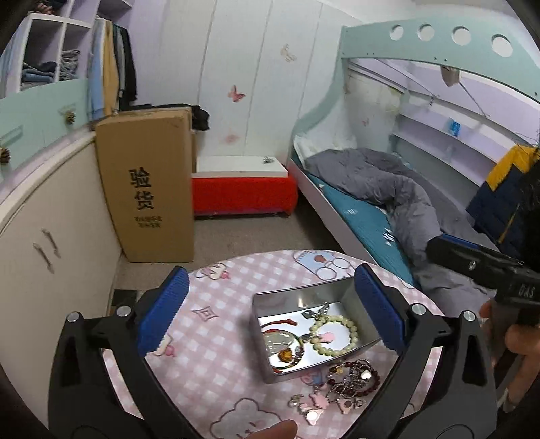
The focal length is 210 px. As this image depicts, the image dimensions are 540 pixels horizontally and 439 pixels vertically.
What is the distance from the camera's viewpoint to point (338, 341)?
0.225 m

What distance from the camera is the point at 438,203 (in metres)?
1.026

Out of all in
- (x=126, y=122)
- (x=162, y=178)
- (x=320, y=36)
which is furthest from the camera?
(x=320, y=36)

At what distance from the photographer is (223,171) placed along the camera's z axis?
4.432ft

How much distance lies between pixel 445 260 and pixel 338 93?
5.805ft

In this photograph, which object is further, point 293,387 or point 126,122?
point 126,122

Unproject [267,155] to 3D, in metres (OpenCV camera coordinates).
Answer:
(-0.038, -0.438, 1.698)

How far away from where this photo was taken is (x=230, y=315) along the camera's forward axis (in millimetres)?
246

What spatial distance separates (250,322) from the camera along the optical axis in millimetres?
229

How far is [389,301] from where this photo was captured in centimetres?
7.3

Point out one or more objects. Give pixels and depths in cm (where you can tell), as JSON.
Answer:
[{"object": "metal tin", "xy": [305, 297], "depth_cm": 24.1}, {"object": "pale bead bracelet", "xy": [334, 334]}, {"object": "pink checked table", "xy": [216, 358], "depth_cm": 19.1}]

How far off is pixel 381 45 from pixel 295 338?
1.518 metres

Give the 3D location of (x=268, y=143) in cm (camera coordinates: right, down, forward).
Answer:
(-2.6, -52.5, 163.7)

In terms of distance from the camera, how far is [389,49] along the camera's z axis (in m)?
0.831

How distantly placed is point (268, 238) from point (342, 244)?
0.561 m

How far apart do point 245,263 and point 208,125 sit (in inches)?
47.93

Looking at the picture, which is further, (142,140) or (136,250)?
(136,250)

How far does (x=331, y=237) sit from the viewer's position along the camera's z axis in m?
1.556
